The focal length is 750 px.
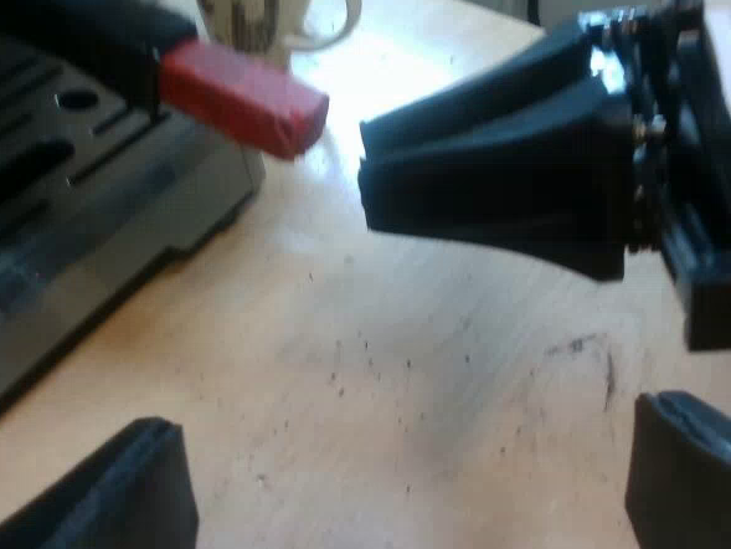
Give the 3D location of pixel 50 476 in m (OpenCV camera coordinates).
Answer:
(-0.116, 0.075, 0.281)

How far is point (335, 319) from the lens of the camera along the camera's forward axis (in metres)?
0.355

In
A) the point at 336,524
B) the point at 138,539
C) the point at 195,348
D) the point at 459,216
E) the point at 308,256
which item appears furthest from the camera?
the point at 308,256

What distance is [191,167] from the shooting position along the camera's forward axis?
13.99 inches

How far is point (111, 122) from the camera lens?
13.64 inches

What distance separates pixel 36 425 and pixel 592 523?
22.0 centimetres

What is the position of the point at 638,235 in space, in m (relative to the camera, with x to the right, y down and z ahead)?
(0.071, -0.010, 0.195)

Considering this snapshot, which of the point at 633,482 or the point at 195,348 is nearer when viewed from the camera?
the point at 633,482

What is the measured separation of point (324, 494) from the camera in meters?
0.290

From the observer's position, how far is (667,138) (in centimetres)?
18.9

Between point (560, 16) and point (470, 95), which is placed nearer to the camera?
point (470, 95)

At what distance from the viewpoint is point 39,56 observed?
1.229 feet

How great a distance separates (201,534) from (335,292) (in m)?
0.135

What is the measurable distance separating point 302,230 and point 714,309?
10.35 inches

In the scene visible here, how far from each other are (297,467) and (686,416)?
21.4cm

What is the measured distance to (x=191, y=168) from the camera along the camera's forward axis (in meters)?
0.356

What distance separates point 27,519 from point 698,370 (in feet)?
1.109

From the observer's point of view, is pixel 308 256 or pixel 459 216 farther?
pixel 308 256

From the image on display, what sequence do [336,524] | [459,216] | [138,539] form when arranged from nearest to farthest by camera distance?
[138,539], [459,216], [336,524]

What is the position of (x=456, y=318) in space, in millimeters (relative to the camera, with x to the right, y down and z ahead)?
(44, 22, 366)

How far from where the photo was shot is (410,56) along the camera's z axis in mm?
543

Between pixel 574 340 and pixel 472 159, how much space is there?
18.9 centimetres

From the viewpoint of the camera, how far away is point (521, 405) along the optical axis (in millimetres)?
333
